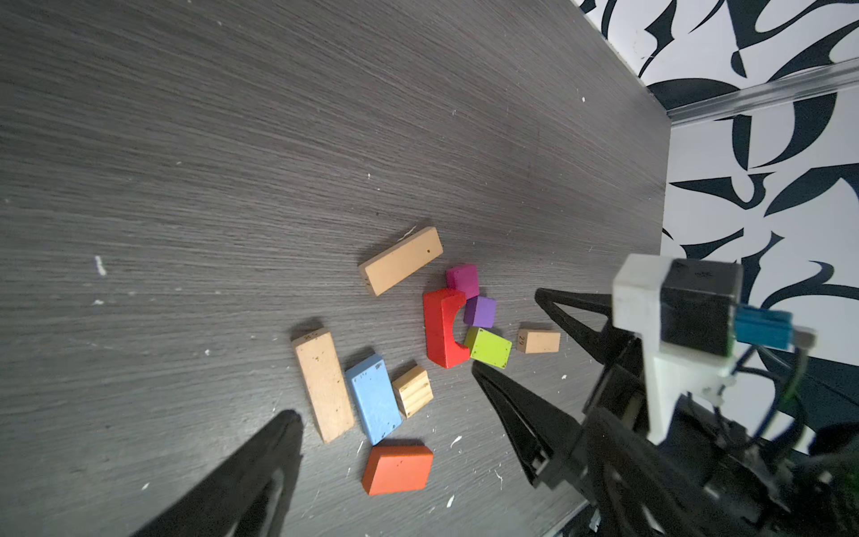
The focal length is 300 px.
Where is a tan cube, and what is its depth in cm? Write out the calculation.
Location: (413, 392)
Edge pixels: (397, 401), (428, 380)
Span in the image = √((428 - 397)² + (401 - 380)²) = 37 px
Actual span ≈ 3.2 cm
Depth = focal length × actual span / span in the image = 300 × 3.2 / 37 = 25.9 cm
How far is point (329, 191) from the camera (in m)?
0.23
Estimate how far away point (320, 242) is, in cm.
22.5
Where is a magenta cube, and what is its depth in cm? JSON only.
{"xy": [461, 274], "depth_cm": 29.3}
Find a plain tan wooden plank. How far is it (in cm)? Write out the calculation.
Location: (314, 345)
Edge pixels: (310, 333), (341, 434)
Span in the image = √((341 - 310)² + (434 - 333)²) = 106 px
Actual span ≈ 7.9 cm
Depth = focal length × actual span / span in the image = 300 × 7.9 / 106 = 22.4 cm
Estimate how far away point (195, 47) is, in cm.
17.6
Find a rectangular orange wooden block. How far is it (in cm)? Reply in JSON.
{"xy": [398, 466], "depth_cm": 25.9}
